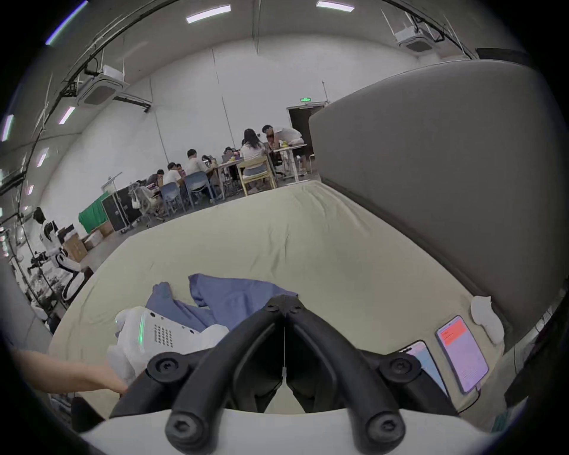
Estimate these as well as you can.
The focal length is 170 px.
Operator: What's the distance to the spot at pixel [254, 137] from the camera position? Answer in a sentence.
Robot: The range from the camera to the spot at pixel [254, 137] is 247.9 cm.
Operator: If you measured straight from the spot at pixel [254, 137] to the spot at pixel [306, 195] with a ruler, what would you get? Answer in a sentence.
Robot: Taking depth into account, the spot at pixel [254, 137] and the spot at pixel [306, 195] are 204.6 cm apart.
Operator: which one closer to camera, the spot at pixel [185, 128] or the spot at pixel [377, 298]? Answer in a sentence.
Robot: In the depth comparison of the spot at pixel [185, 128] and the spot at pixel [377, 298], the closer one is the spot at pixel [377, 298].
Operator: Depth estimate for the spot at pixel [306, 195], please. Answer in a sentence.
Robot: The distance from the camera to the spot at pixel [306, 195] is 100.7 cm.
